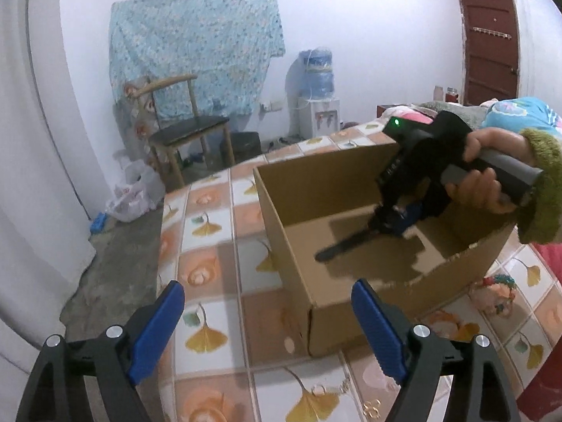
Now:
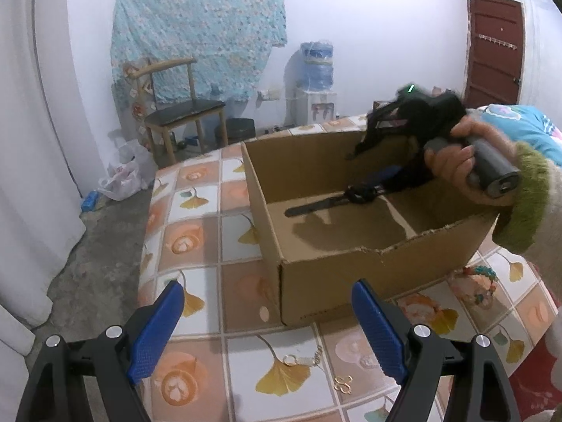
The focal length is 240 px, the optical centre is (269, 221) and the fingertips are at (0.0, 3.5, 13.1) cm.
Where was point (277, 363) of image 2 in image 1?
[306, 394]
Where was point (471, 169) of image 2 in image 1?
[500, 190]
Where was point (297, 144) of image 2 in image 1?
[309, 163]
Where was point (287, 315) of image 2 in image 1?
[313, 346]
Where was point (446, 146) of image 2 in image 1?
[465, 175]
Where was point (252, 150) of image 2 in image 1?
[264, 174]
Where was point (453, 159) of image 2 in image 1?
[479, 187]
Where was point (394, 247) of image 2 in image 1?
[422, 278]
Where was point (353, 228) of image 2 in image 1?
[377, 252]
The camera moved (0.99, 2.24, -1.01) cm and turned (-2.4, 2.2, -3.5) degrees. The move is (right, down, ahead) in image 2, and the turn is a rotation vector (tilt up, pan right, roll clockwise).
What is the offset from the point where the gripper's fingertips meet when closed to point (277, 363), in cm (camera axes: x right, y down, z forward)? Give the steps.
Match in image 1: (306, 394)
Lens distortion: too large to triangulate
Depth ≈ 20.0 cm
Right of the camera ≈ 0.8 cm
Down from the camera ≈ 13.6 cm
Offset = (right, down, depth) − fingertips = (0.8, 13.6, 20.0) − (0.0, 3.5, 13.1) = (0.8, 10.1, 6.9) cm
Would the fingertips close on that exact spot? no
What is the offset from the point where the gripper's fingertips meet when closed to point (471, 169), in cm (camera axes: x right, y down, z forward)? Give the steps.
Match in image 1: (500, 190)
Lens distortion: too large to triangulate
Depth ≈ 14.3 cm
Right of the camera ≈ 16.9 cm
Down from the camera ≈ -4.3 cm
Offset = (right, down, depth) − fingertips = (16.9, -4.3, 14.3) − (0.0, 3.5, 13.1) = (16.9, -7.8, 1.2) cm
Would the fingertips close on that exact spot? no
